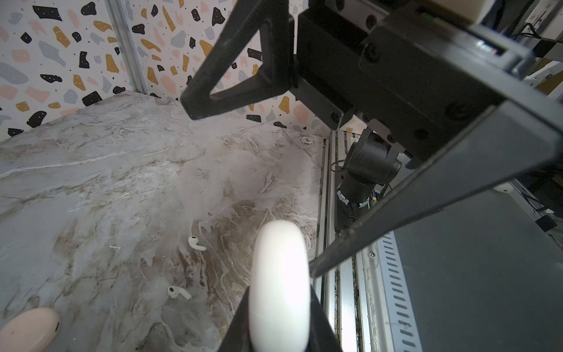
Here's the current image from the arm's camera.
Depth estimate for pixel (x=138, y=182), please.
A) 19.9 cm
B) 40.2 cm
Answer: B
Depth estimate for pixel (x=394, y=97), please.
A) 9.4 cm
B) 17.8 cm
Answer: A
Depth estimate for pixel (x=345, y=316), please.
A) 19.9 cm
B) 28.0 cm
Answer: B
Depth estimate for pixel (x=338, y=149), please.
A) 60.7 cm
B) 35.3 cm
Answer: A
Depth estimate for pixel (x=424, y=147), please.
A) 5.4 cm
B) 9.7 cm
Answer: B
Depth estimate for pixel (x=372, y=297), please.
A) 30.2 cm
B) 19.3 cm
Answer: A
